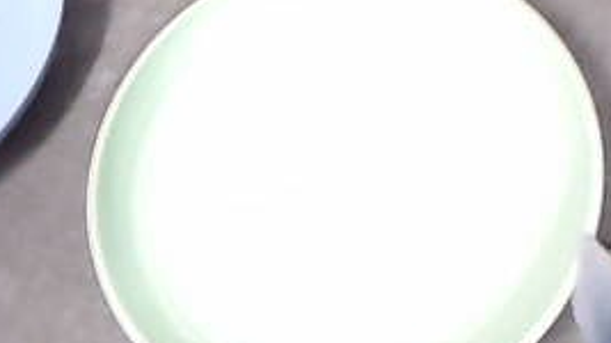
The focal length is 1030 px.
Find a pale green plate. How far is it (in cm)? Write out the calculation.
Location: (344, 193)
Opposite edges: (90, 188), (600, 188)
Size in pixels = 600 - 90 = 510 px
Actual size ≈ 20.3 cm
Distance = focal length × actual size / size in pixels = 1030 × 20.3 / 510 = 41.0 cm
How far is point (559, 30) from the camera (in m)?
0.426
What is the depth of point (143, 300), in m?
0.417
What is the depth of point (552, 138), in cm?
40.2
